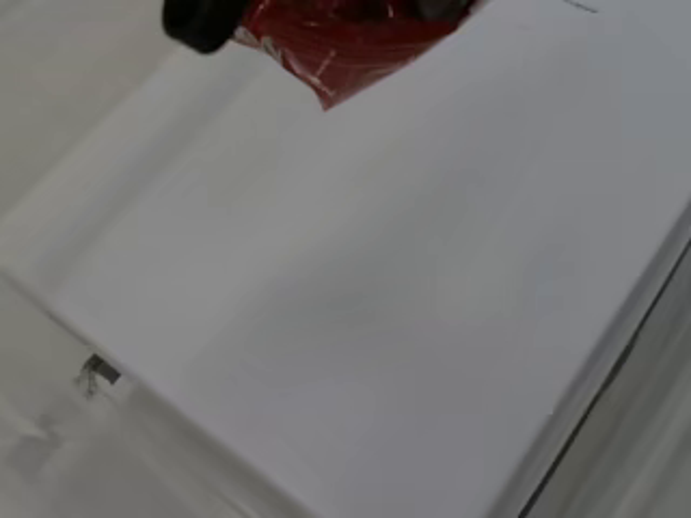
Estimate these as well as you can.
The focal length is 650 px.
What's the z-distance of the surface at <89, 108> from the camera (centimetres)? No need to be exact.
49 centimetres
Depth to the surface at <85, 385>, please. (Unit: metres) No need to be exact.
0.39 metres
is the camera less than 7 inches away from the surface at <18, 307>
no
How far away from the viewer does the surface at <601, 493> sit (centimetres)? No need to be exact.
34 centimetres
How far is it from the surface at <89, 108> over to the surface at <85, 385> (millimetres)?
211 millimetres
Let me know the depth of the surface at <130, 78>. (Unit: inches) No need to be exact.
19 inches
